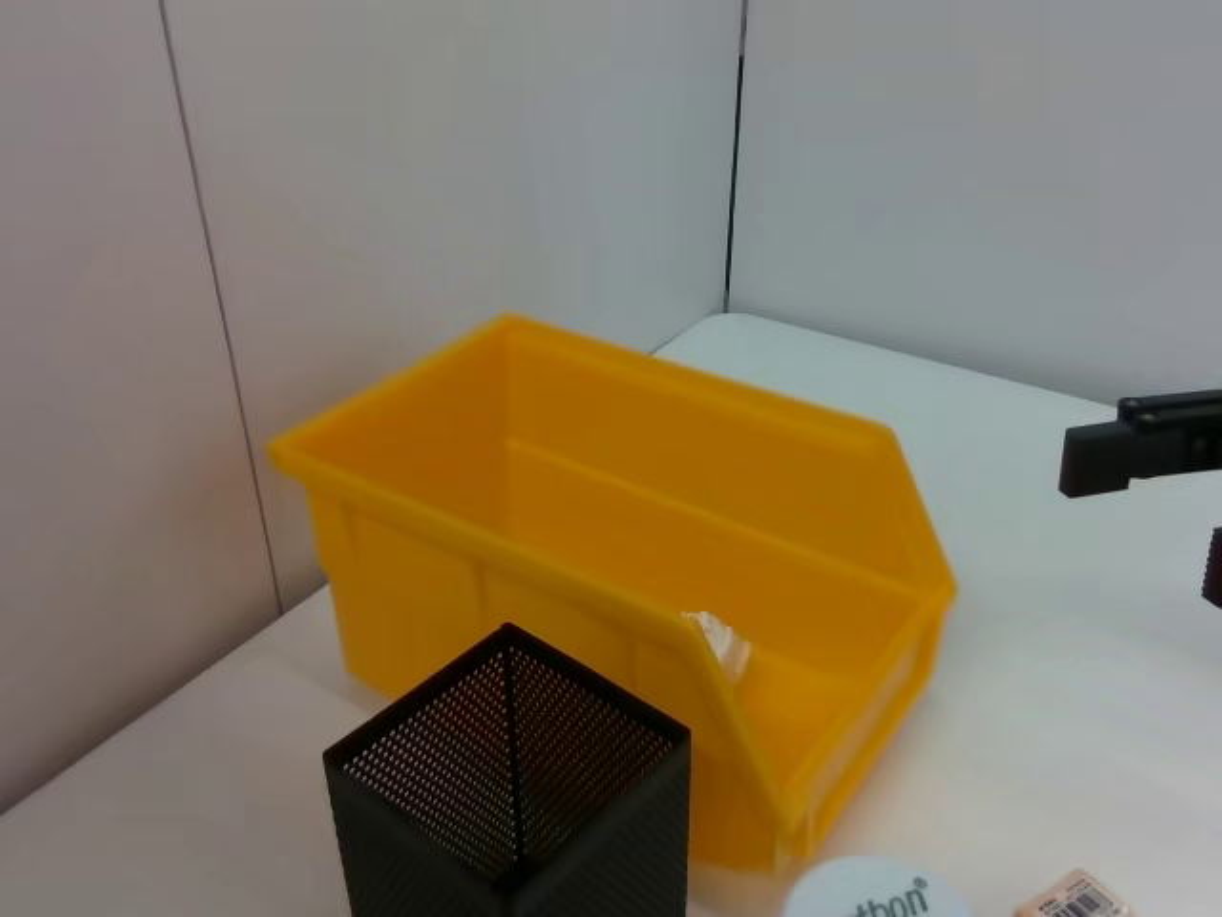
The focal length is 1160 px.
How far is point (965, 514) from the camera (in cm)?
59.6
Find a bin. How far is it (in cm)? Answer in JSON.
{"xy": [583, 491], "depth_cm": 52.0}
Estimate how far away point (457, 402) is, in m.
0.49
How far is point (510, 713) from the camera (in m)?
0.37
